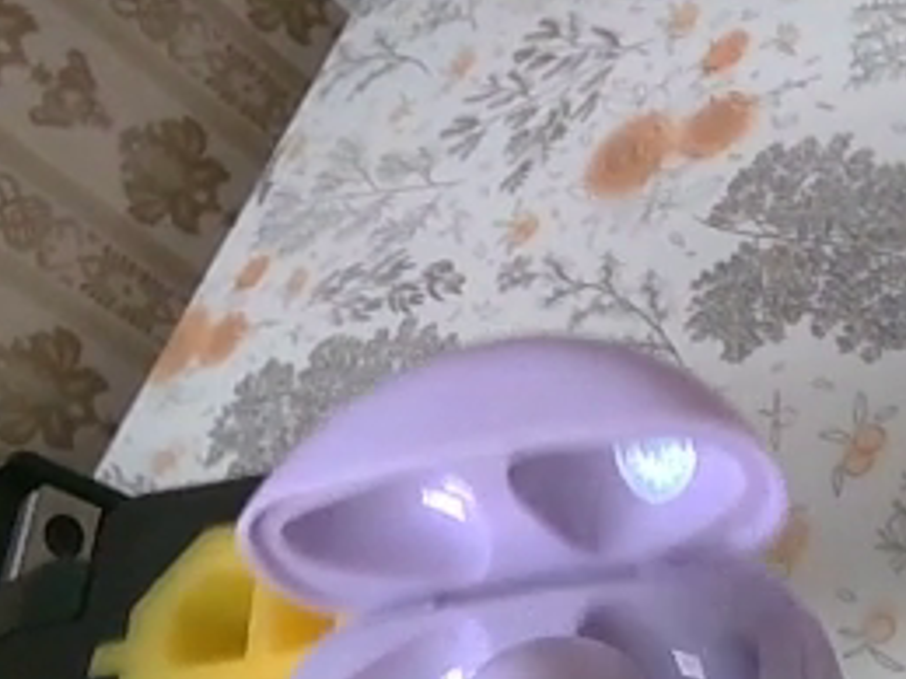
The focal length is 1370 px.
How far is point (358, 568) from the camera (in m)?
0.122
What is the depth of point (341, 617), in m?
0.129
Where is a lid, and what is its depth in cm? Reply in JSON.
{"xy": [508, 463], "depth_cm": 11.2}
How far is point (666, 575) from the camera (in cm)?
11.6
